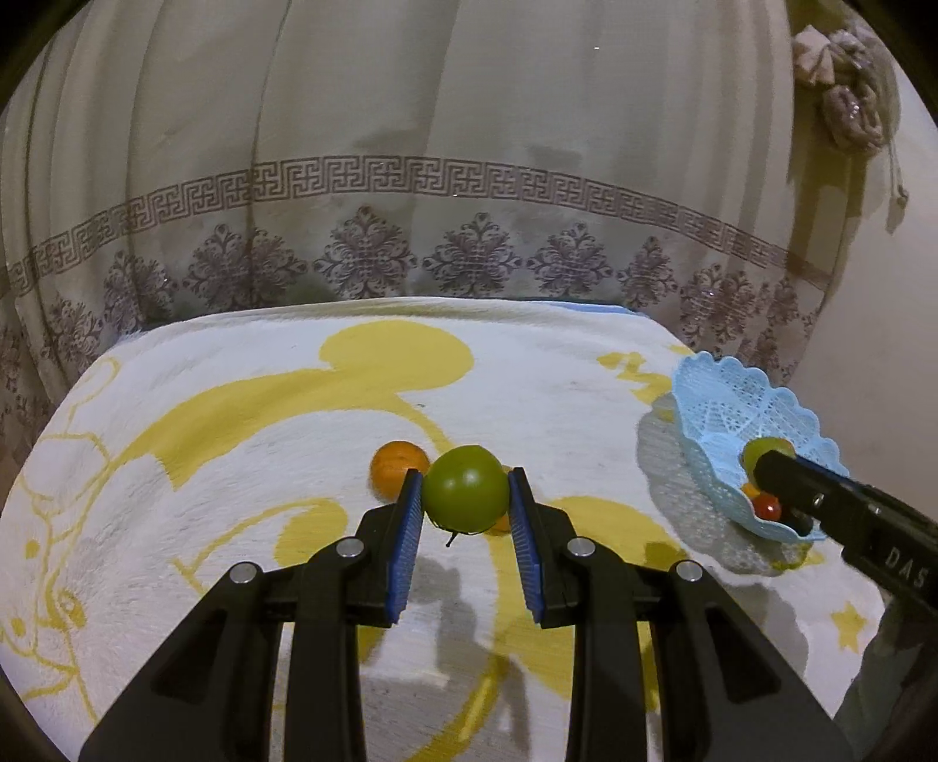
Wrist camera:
Say the depth of the light blue lattice basket near (727,403).
A) 29.9 cm
B) 14.1 cm
A)
Say the depth of the green tomato near (464,496).
A) 17.0 cm
B) 10.7 cm
B)
Say the depth of the white plush towel near (220,440).
A) 84.8 cm
B) 22.7 cm
C) 43.9 cm
B)
Say the depth of the orange near (392,459).
A) 44.7 cm
B) 21.3 cm
B)
The green tomato near (464,496) is how far from the white plush towel near (220,440)?
A) 15.8 cm
B) 22.2 cm
C) 11.3 cm
B)
is the green tomato near (464,496) thinner than 6 cm across
A) Yes
B) No
A)
